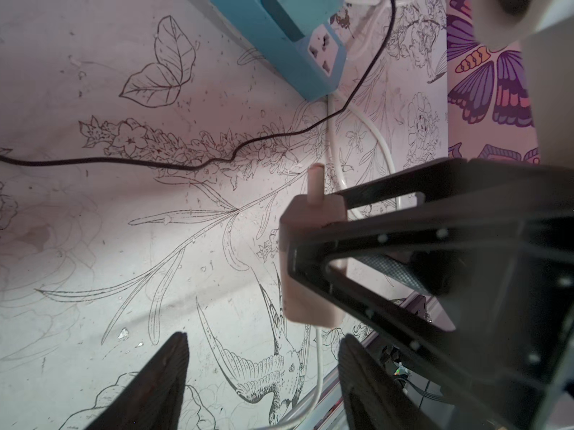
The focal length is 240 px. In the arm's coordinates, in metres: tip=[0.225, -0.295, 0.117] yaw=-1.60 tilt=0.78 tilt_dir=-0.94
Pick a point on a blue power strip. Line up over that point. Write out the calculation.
Blue power strip: at (309, 57)
Where the gripper would land: (176, 281)
Error right in the image ≈ 0.102 m
Error up in the image ≈ 0.171 m
Image right, in the arm's axes = (cos(yaw), sin(yaw)) = (cos(-1.60), sin(-1.60)) = (-0.029, -1.000)
Image up, in the arm's axes = (-sin(yaw), cos(yaw)) = (1.000, -0.029)
Move = error right × image right + error up × image up = 0.102 × (-0.029, -1.000) + 0.171 × (1.000, -0.029) = (0.168, -0.107) m
Goal = tip + move = (0.225, -0.295) + (0.168, -0.107) = (0.393, -0.402) m
Length of the move = √(0.168² + (-0.107)²) = 0.199 m
Lined up to begin with (within 0.02 m)? 0.199 ≥ 0.02, so no
